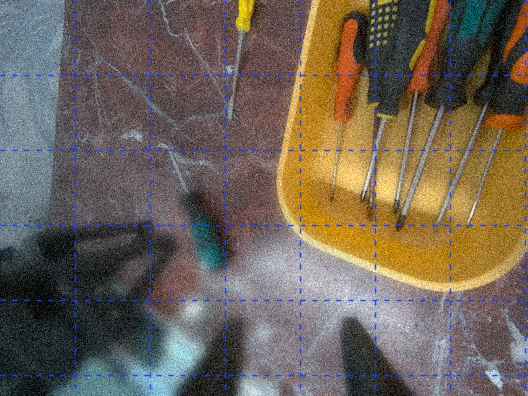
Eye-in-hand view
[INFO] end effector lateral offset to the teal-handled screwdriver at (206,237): Left: 4.0 inches.
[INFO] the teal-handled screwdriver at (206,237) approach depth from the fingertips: 6.1 inches.
